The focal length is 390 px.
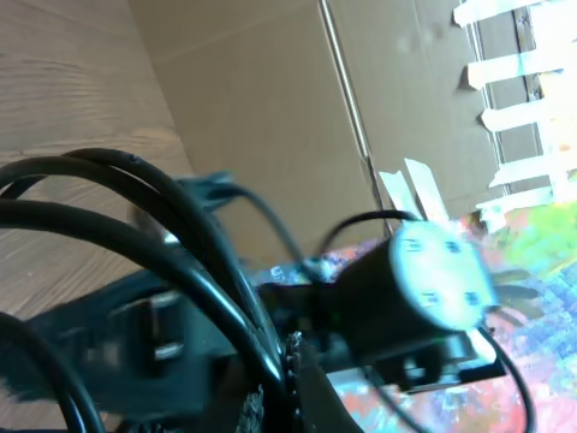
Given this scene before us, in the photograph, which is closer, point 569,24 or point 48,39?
point 48,39

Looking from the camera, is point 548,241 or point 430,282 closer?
point 430,282

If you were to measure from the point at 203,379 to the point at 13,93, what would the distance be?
50.6 centimetres

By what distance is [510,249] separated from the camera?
1046 millimetres

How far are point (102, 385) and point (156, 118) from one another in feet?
2.693

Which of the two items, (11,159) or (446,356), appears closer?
(446,356)

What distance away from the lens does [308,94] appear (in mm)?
949

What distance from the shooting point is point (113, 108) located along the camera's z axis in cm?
71.0

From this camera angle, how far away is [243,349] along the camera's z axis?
75 mm

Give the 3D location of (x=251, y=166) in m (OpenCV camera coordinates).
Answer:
(-0.095, -0.128, 1.004)

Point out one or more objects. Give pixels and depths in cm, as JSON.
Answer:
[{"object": "cardboard wall", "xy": [255, 98], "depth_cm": 95.9}]

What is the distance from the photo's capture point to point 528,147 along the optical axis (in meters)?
0.985

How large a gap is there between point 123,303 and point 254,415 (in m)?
0.119

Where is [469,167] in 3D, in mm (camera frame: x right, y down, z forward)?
(458, -124, 996)

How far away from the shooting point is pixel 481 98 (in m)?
0.952

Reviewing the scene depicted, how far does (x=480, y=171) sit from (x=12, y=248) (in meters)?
0.990

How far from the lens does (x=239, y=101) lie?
3.158 ft

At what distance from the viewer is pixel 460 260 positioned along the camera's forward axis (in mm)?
197
